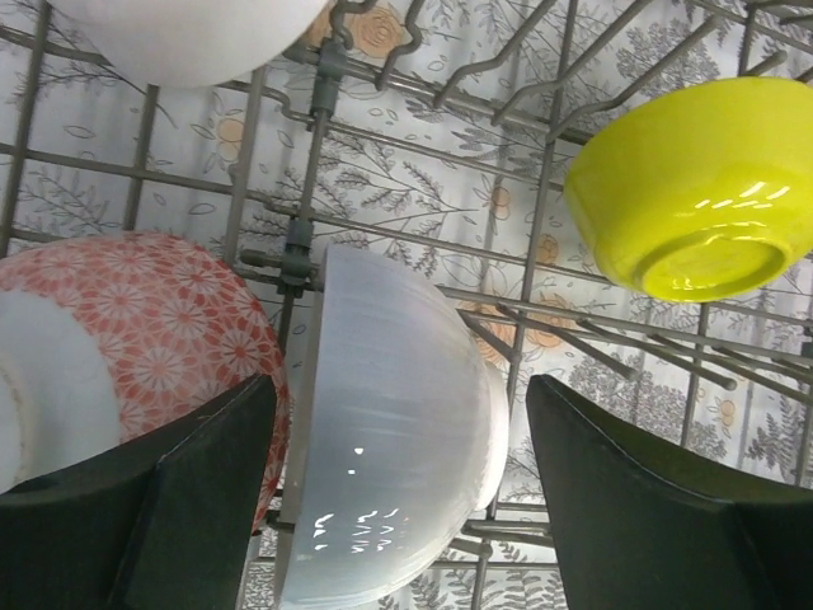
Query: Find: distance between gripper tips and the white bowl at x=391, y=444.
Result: About 2.0 centimetres.
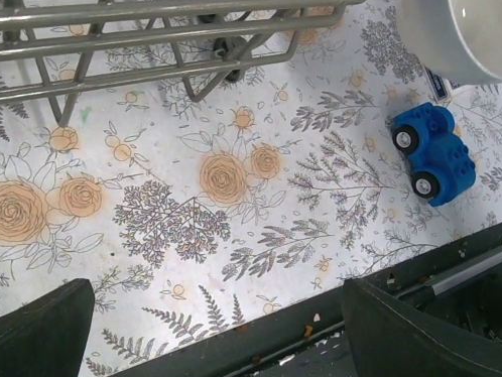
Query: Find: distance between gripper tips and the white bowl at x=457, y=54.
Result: About 23.1 centimetres.
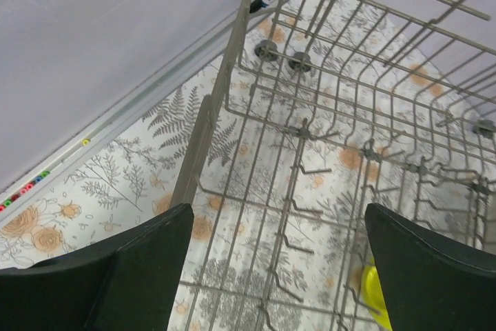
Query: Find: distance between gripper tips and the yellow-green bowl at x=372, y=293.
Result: About 30.2 centimetres.
